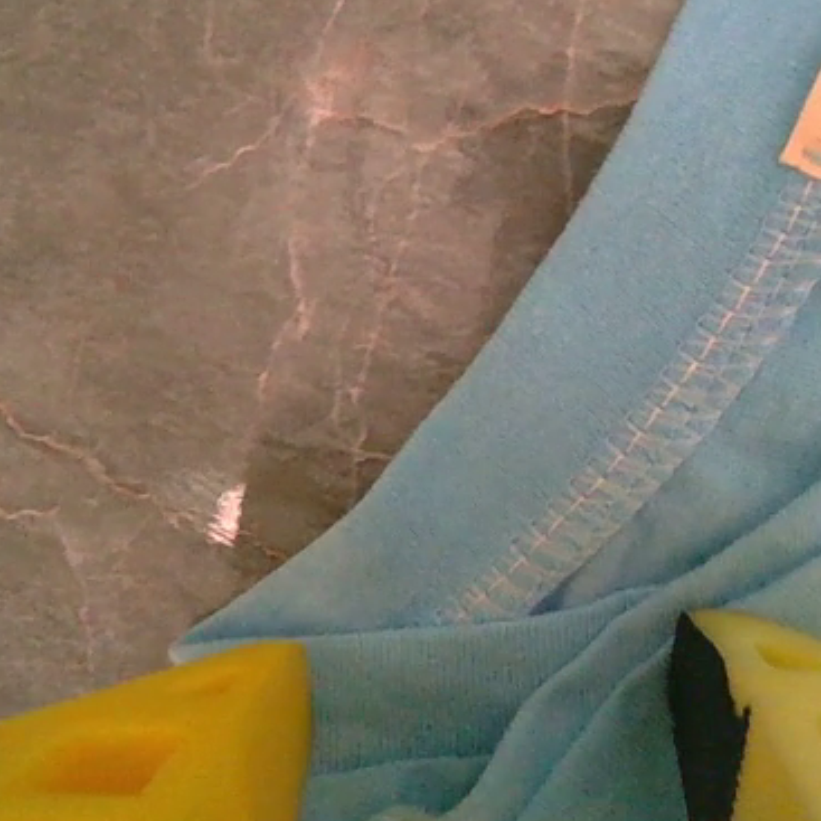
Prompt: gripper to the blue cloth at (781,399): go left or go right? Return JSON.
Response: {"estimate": "right"}

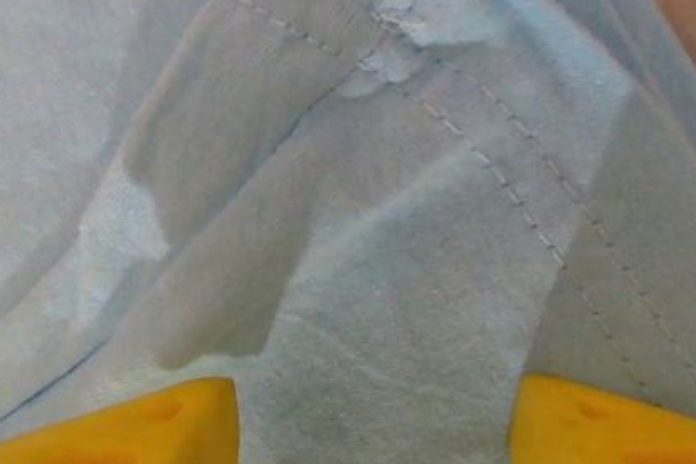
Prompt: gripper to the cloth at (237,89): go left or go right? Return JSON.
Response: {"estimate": "left"}

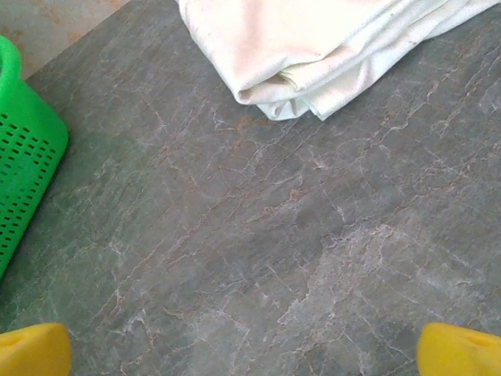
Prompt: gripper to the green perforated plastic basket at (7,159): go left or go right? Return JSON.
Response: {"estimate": "left"}

